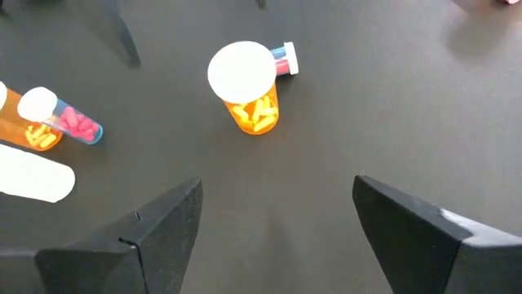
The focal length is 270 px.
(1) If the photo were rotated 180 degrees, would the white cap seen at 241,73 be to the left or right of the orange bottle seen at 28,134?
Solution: left
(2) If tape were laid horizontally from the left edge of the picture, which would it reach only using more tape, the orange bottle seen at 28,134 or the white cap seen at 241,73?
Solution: the white cap
